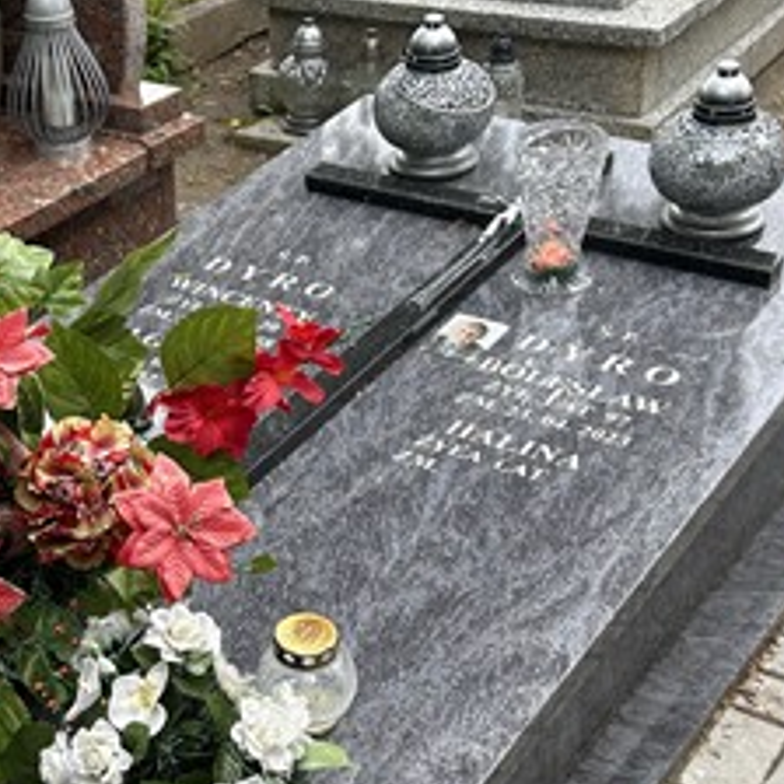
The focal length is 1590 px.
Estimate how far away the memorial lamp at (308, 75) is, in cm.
406.1
